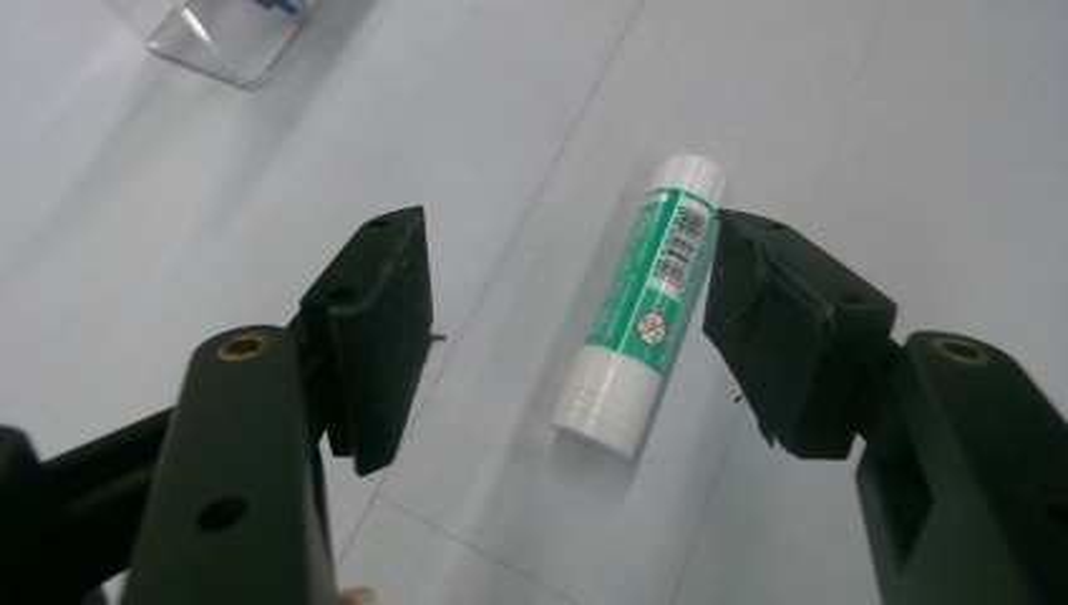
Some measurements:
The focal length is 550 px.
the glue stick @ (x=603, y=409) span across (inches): 1.0
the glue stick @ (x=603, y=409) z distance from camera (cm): 15.0
